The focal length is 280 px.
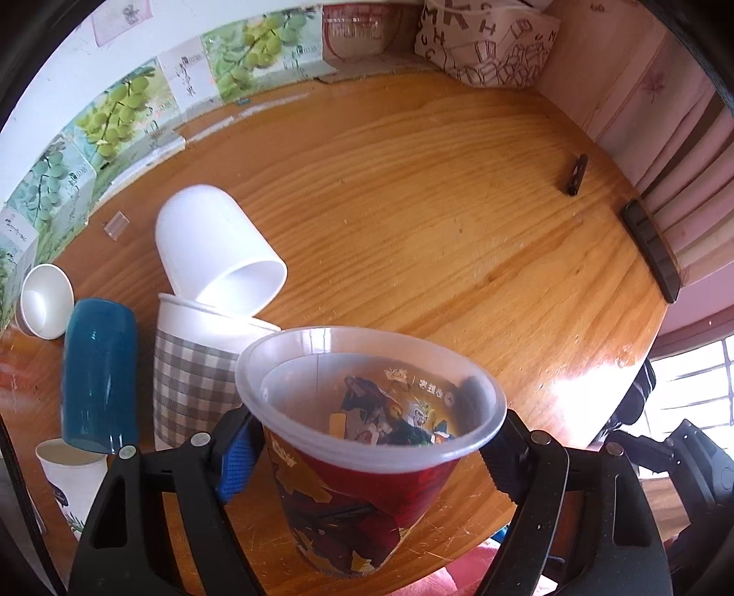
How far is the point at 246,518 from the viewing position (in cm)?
13.4

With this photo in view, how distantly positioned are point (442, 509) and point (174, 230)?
240 mm

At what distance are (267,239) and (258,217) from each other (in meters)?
0.023

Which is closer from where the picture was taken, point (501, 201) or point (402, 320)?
point (402, 320)

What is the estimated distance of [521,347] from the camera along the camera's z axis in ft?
0.595

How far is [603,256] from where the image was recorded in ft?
0.713

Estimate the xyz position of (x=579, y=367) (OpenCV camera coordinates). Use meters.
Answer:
(0.172, 0.049, 0.179)

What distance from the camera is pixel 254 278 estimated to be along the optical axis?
0.152 meters

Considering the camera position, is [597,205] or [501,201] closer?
[501,201]

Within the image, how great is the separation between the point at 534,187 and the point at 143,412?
0.398 m

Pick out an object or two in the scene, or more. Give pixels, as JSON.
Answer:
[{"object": "printed cup", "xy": [367, 449]}]

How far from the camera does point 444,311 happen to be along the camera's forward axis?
18.6cm

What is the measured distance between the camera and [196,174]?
0.699 ft

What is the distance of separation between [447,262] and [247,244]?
135 millimetres

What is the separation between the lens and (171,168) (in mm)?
216

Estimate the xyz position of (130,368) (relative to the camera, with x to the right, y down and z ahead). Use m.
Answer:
(-0.159, 0.041, 0.135)

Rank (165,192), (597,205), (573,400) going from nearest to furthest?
(573,400) → (165,192) → (597,205)

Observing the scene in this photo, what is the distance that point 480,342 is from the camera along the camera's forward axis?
7.10 inches
